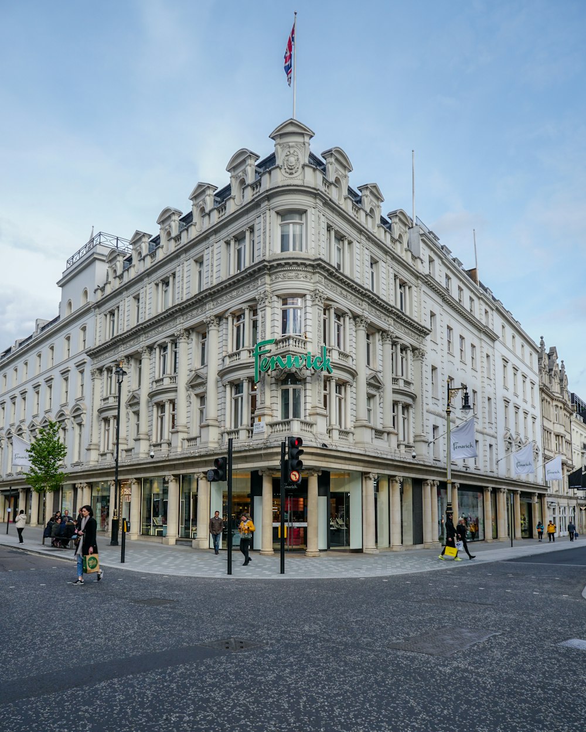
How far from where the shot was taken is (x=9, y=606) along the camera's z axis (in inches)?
498

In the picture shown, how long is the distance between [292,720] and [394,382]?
1220 inches

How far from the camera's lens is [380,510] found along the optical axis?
110 ft

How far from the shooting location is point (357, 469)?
3031 centimetres

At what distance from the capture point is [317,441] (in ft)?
90.7

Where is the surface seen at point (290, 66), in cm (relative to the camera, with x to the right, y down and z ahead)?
(-14, -1556, 3294)

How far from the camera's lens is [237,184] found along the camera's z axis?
34000 mm

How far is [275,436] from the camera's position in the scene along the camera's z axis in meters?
27.8

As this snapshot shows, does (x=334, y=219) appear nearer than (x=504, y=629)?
No

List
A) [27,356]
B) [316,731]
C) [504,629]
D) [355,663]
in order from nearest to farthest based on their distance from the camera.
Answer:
1. [316,731]
2. [355,663]
3. [504,629]
4. [27,356]

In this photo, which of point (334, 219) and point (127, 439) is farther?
point (127, 439)

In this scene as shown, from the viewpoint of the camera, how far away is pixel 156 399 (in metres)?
38.0

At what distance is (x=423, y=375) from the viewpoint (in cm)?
3953

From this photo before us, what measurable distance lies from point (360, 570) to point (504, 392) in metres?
36.0

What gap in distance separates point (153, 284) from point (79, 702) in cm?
3546

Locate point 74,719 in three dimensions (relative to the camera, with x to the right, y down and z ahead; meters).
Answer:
(-2.03, 3.29, 5.90)

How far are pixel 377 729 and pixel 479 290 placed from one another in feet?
161

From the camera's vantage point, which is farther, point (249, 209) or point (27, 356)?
point (27, 356)

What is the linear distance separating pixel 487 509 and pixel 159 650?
4324cm

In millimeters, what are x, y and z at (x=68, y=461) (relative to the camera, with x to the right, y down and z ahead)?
(-16911, 7166, 47750)

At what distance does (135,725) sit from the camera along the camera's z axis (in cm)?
576

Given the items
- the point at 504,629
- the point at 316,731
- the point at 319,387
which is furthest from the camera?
the point at 319,387

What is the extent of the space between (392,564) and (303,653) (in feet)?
59.1
